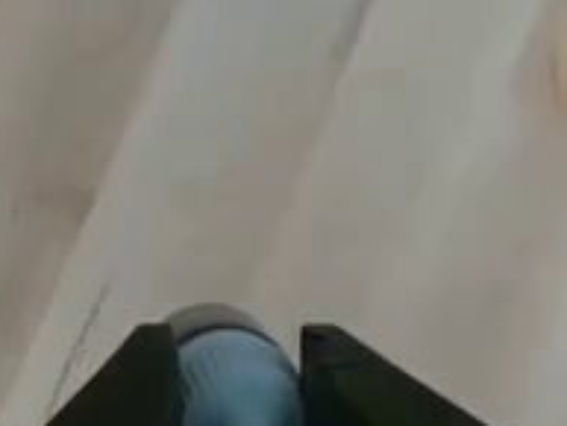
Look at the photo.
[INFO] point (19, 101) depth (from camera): 23.8cm.
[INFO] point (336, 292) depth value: 25.9cm.
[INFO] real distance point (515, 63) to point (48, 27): 12.6cm.
